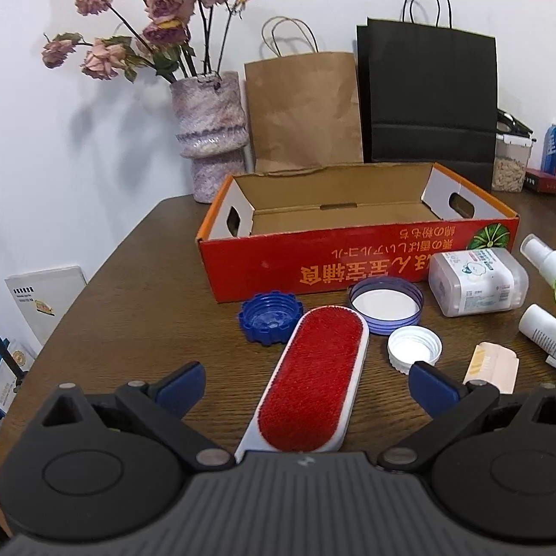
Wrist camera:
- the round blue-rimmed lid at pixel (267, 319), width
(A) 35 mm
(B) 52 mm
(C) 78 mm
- B
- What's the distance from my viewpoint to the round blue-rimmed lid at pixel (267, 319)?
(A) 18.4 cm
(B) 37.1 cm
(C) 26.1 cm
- C
